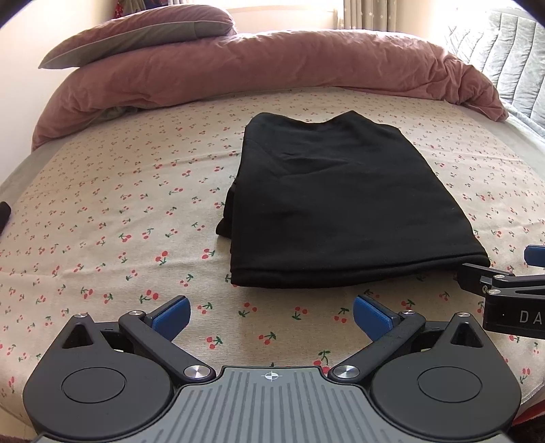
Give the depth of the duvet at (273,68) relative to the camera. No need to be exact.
54 centimetres.
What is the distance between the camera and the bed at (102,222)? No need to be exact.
Close to 26 centimetres.
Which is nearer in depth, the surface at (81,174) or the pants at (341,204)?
the pants at (341,204)
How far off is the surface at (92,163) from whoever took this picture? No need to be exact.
Around 39 centimetres.
